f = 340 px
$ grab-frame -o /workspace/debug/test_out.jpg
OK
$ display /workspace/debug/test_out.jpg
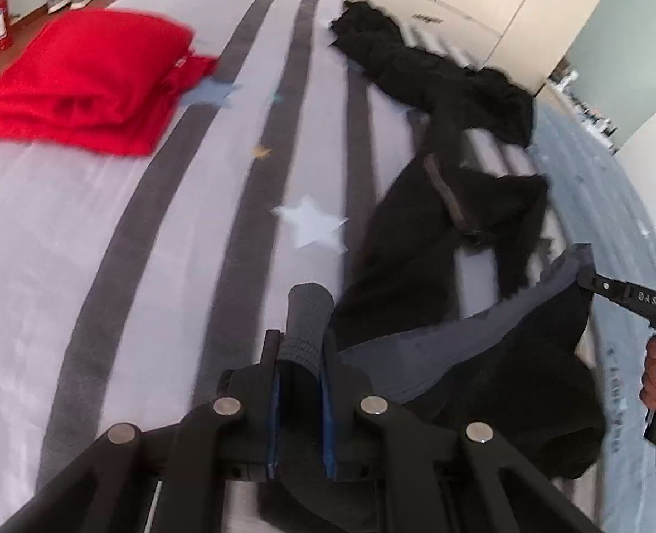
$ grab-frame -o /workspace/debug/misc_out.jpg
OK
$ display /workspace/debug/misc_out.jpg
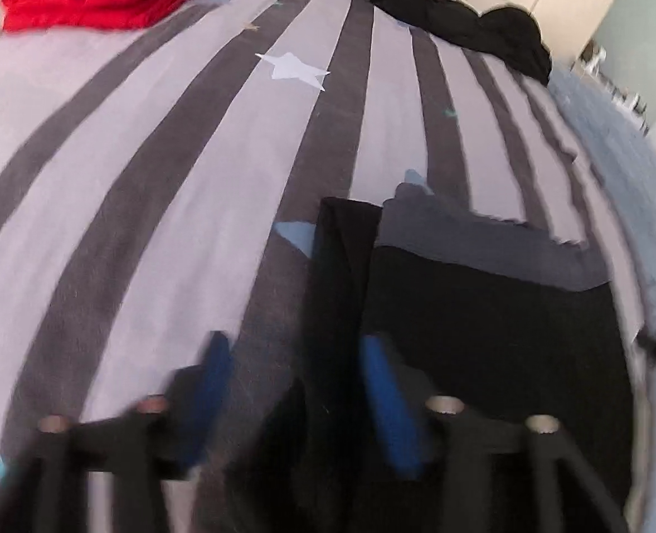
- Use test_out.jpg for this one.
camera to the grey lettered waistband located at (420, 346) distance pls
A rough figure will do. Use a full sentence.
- The photo places the grey lettered waistband located at (420, 346) at a depth of 22 centimeters.
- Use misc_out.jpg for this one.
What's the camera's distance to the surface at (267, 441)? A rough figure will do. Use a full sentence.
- The distance between the lens and the surface at (267, 441) is 14 centimeters.
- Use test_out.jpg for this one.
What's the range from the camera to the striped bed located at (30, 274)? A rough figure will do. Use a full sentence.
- The distance from the camera to the striped bed located at (30, 274) comes out to 20 centimeters.
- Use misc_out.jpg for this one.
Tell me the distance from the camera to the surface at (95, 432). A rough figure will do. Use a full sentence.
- Relative to the camera, the surface at (95, 432) sits at a depth of 6 centimeters.
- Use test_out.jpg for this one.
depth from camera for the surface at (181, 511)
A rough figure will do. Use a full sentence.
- From where the picture was taken, the surface at (181, 511) is about 4 centimeters away.
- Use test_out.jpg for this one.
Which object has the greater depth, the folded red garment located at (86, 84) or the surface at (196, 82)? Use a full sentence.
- Out of the folded red garment located at (86, 84) and the surface at (196, 82), the one further from the camera is the surface at (196, 82).
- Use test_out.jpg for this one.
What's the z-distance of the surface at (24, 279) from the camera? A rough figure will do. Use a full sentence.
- The surface at (24, 279) lies at roughly 19 centimeters from the camera.
